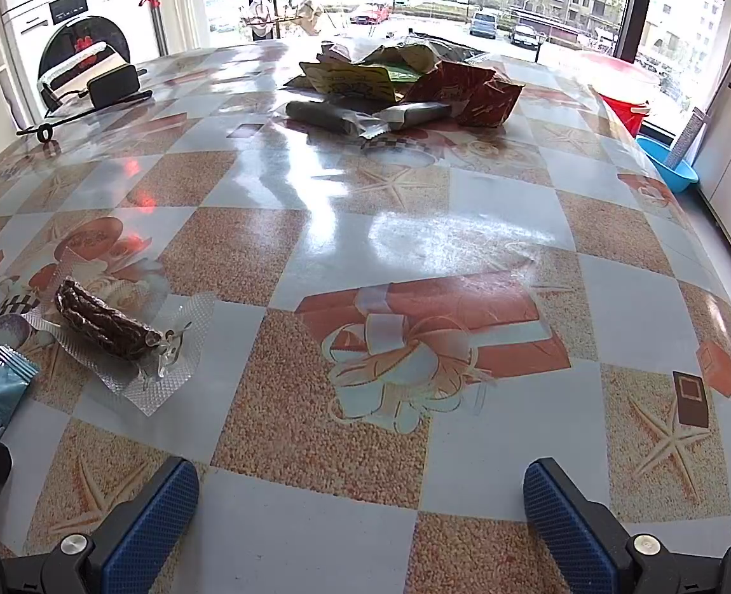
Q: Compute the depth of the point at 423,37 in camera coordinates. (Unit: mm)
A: The depth is 372 millimetres.
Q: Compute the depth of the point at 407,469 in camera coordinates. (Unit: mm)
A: The depth is 109 millimetres.
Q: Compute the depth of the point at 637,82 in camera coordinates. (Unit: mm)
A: The depth is 1153 millimetres.
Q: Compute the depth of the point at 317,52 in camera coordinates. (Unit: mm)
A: The depth is 424 millimetres.
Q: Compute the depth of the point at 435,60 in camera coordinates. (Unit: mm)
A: The depth is 339 millimetres.
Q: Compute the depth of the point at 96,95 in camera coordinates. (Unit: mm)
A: The depth is 360 millimetres.
